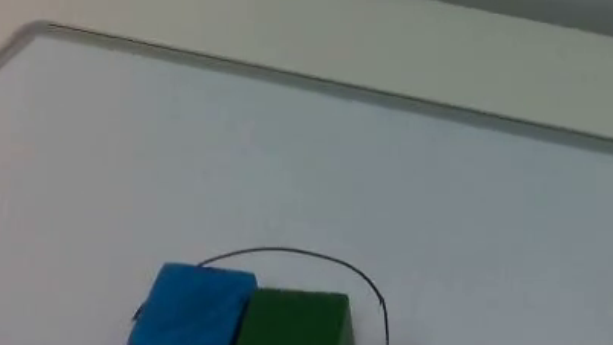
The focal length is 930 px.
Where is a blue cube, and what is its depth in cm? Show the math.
Pixel: (183, 336)
Edges: (136, 323), (234, 340)
Apparent span = sqrt((234 - 136)^2 + (340 - 323)^2) = 99 px
Real span: about 5.0 cm
Distance from the camera = focal length * real span / apparent span = 930 * 5.0 / 99 = 47.0 cm
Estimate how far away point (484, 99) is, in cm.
65.0
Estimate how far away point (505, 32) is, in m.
0.71
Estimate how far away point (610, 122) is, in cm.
62.8
